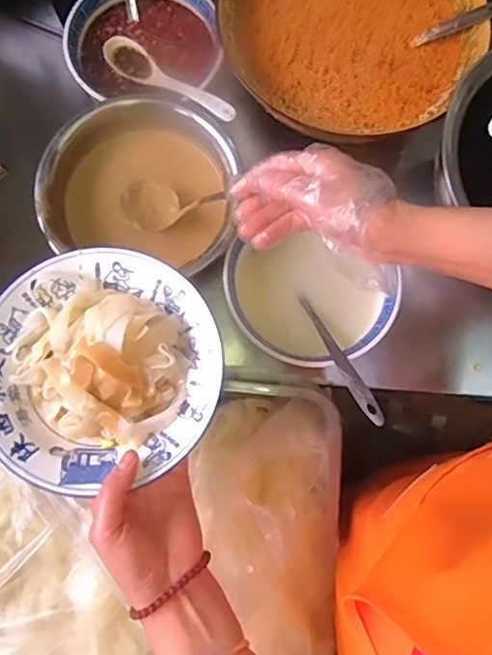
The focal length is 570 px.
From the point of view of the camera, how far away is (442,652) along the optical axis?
23.7cm

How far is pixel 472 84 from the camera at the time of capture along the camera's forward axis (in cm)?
53.7

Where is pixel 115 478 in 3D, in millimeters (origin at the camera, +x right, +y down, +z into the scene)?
(-98, 112, 434)

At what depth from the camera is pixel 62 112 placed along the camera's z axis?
0.821 m

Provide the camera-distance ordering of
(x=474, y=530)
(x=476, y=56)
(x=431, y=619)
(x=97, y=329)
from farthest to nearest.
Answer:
(x=476, y=56) → (x=97, y=329) → (x=474, y=530) → (x=431, y=619)

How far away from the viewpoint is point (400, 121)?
609mm

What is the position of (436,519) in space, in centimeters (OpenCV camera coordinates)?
(10.7, 10.7, 33.2)

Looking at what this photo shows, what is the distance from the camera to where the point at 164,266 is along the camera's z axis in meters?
0.490

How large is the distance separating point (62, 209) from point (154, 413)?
253mm

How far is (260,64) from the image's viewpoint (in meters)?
0.613

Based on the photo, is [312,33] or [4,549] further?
[312,33]

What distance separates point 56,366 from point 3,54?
1.845 feet

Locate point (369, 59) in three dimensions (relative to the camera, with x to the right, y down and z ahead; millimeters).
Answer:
(140, -305, 624)

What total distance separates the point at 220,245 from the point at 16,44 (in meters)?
0.482

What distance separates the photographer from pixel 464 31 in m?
0.607

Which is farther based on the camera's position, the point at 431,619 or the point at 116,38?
the point at 116,38

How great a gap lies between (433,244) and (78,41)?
47.9 cm

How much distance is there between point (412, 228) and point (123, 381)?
0.253m

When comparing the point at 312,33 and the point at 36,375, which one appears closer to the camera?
the point at 36,375

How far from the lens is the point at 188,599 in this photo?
436mm

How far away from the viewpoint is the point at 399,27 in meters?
0.631

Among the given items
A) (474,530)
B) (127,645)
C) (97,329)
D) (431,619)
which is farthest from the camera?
(127,645)

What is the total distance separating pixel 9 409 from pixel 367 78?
50.3 centimetres
